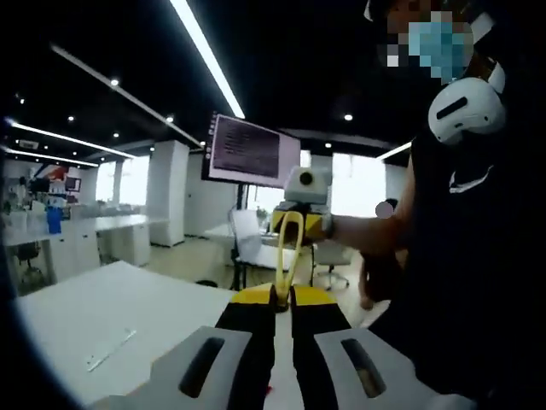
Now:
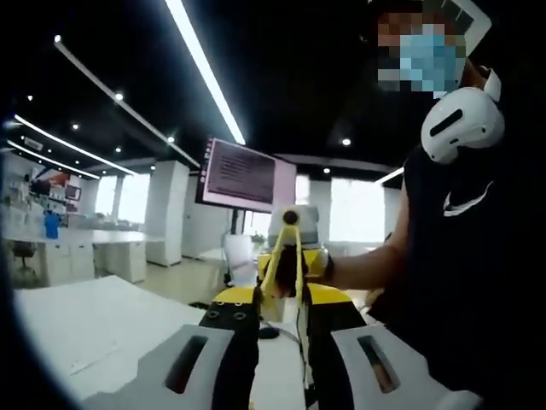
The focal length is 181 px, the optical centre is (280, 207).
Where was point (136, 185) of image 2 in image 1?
[136, 168]
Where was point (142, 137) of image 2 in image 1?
[140, 120]
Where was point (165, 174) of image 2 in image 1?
[165, 155]
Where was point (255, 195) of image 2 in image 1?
[261, 169]
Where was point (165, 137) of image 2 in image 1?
[163, 118]
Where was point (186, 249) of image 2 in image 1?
[189, 228]
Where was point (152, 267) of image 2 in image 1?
[156, 249]
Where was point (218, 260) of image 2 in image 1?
[224, 236]
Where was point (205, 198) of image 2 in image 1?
[211, 175]
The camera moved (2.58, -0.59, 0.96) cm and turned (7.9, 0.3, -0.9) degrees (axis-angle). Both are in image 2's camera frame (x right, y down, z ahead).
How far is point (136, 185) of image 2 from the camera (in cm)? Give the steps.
In image 1: (136, 168)
Lens distortion: too large to triangulate
Depth ≈ 393.0 cm
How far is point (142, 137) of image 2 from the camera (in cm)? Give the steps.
In image 1: (140, 120)
Lens distortion: too large to triangulate
Depth ≈ 287.3 cm
